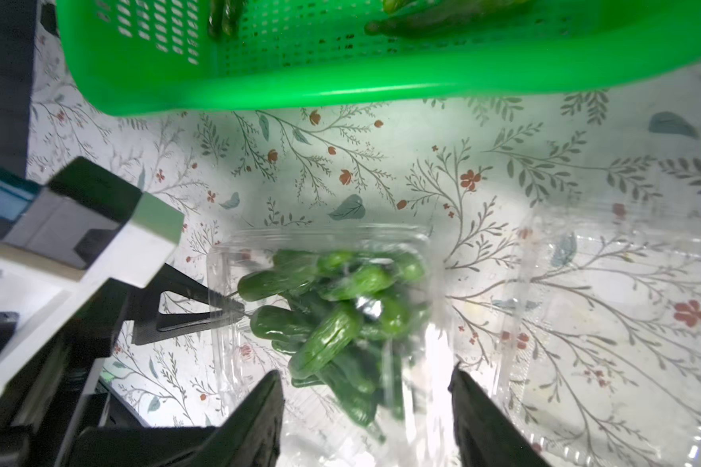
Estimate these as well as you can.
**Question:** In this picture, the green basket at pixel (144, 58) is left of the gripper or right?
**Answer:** left

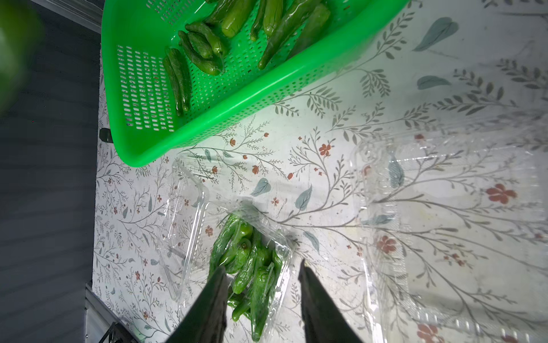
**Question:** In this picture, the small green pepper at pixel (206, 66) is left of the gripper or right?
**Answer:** left

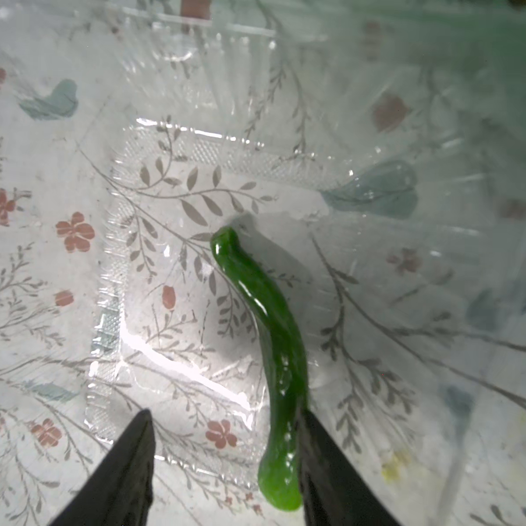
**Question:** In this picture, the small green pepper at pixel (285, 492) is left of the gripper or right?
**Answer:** right

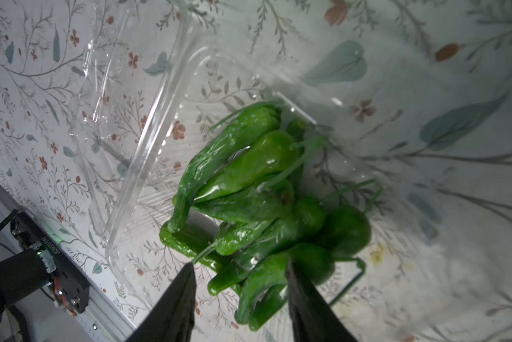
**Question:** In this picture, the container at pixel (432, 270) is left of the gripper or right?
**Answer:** right

